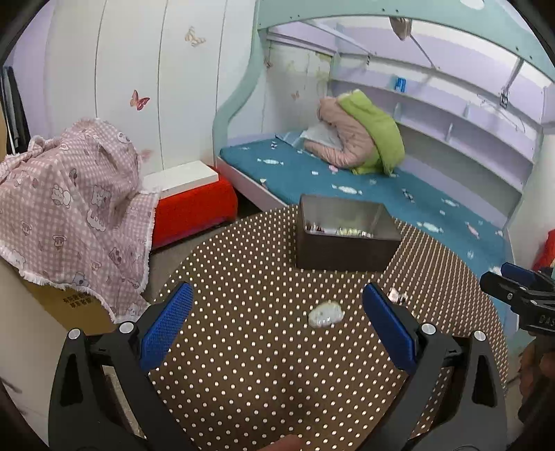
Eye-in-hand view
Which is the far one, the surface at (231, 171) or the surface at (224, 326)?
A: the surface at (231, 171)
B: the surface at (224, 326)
A
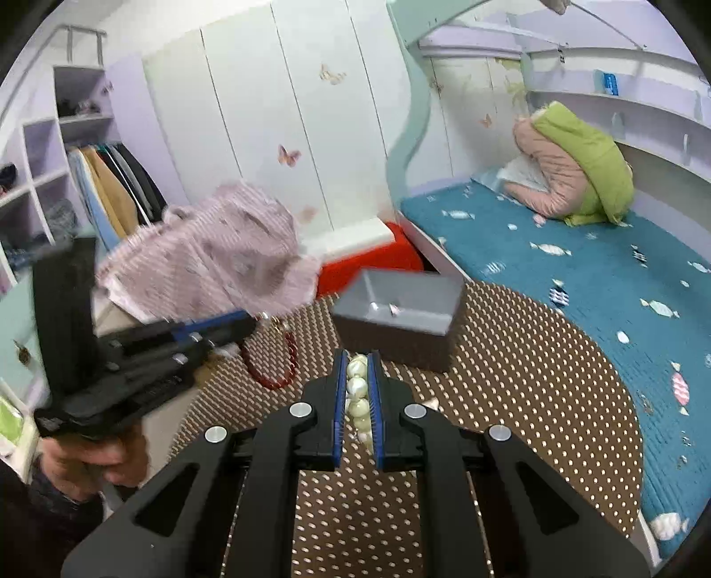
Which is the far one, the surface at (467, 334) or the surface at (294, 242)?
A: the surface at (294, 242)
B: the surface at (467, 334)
A
